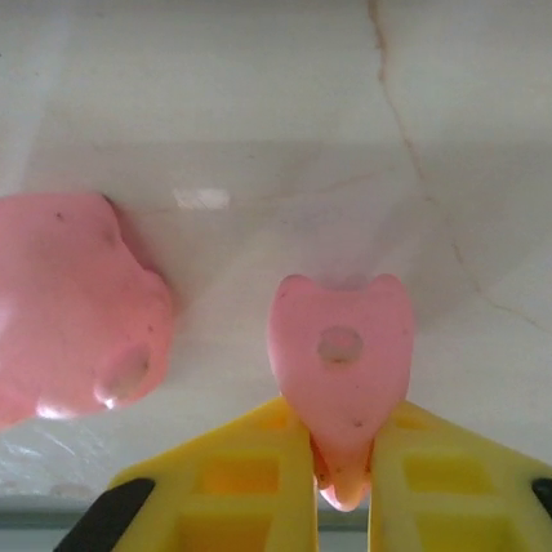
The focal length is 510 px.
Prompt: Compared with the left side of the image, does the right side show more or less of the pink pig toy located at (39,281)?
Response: less

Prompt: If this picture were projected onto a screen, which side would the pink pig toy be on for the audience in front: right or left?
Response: left

